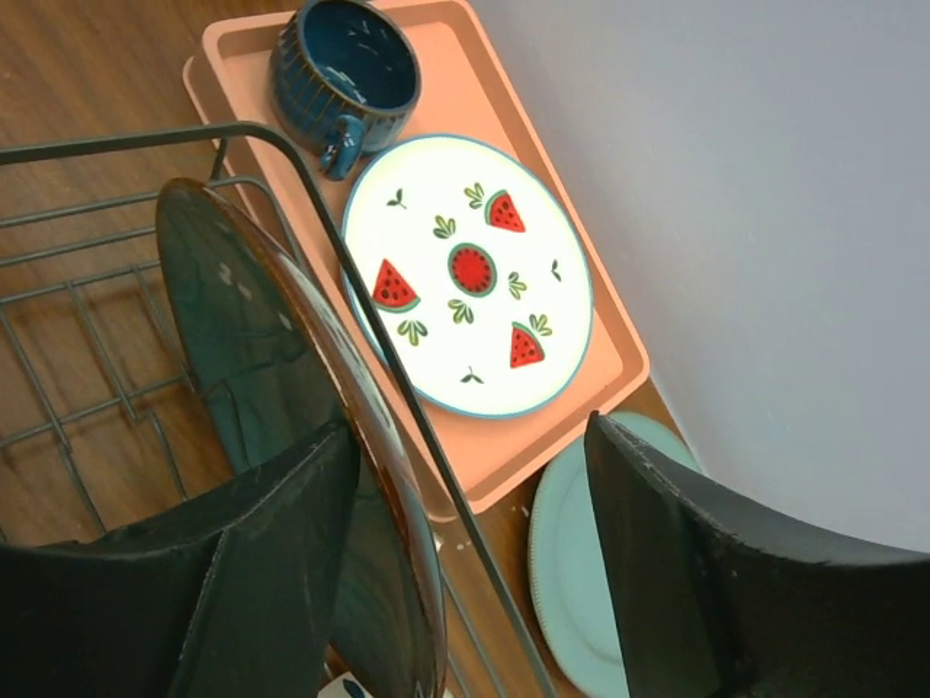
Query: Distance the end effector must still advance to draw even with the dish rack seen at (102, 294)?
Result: 13.4 cm.
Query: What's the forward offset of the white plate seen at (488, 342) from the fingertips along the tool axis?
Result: 18.1 cm.
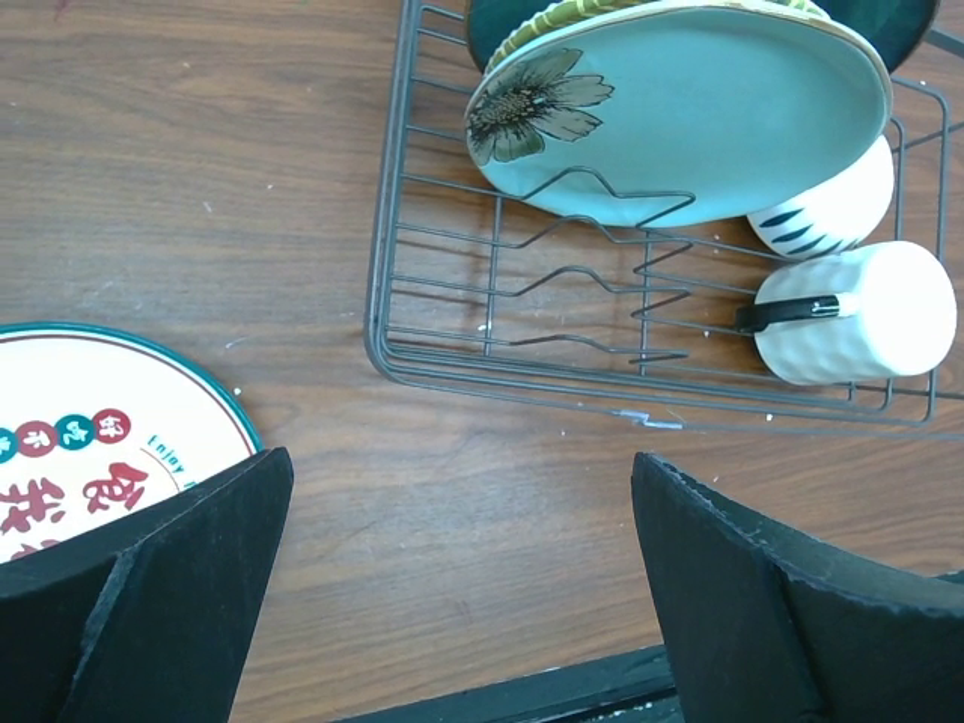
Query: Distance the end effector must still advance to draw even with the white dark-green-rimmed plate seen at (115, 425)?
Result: 9.6 cm.
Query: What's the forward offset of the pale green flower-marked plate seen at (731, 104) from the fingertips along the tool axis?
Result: 18.8 cm.
